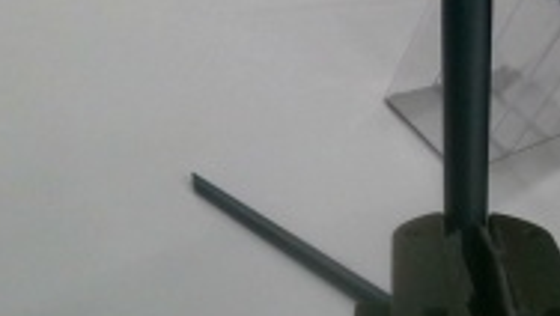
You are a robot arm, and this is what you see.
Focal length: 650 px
Say whether the spot at (189, 132) sits closer to the lens than the spot at (144, 207) does.
Answer:
no
Need depth of the spot at (478, 1) from the camera. (Unit: mm) No need to be exact.
Answer:
87 millimeters
Okay, the spot at (150, 207) versus the spot at (177, 70): which one's closer to the camera?
Answer:
the spot at (150, 207)
Quick sanity check: the spot at (409, 102) more than 150 millimeters out from the camera?
Answer:
yes
From the camera, how far is the spot at (49, 55)? (Unit: mm) No need to be exact.
Answer:
274 millimeters
